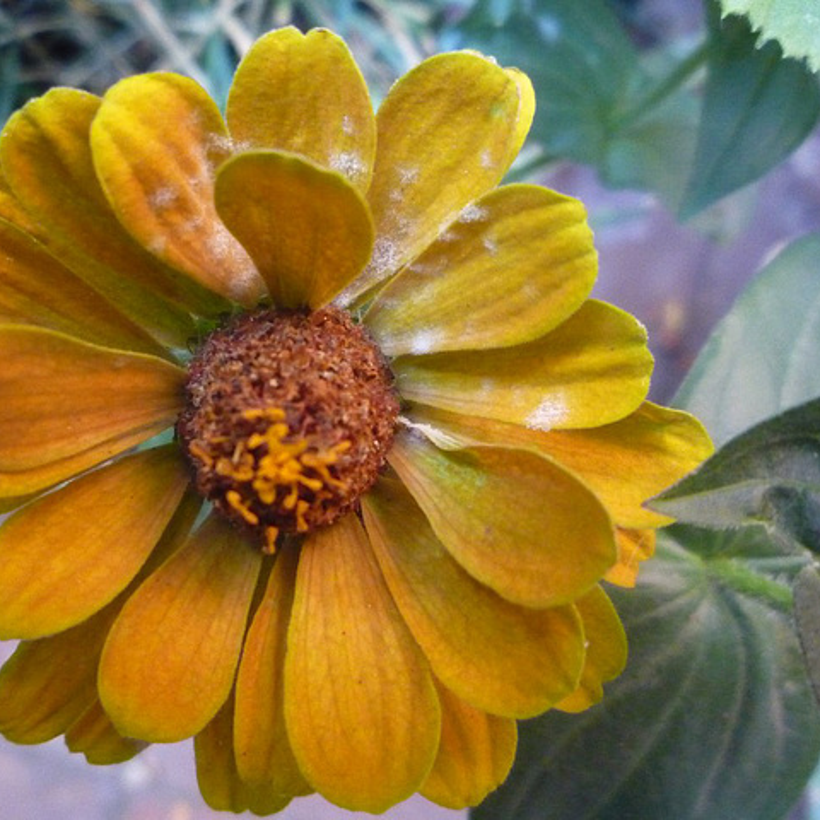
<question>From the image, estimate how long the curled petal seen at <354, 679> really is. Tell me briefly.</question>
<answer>Looks like 0.8 inches.</answer>
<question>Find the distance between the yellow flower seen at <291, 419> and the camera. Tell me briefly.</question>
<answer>The yellow flower seen at <291, 419> sits about 3.9 inches away.</answer>
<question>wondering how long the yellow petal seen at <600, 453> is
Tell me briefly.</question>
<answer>It measures roughly 0.8 inches.</answer>
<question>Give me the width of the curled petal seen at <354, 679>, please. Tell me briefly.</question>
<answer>Something like 0.4 inches.</answer>
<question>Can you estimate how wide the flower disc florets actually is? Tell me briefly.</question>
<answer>I'd say 0.7 inches.</answer>
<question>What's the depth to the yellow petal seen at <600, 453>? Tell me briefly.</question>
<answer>Somewhere near 3.8 inches.</answer>
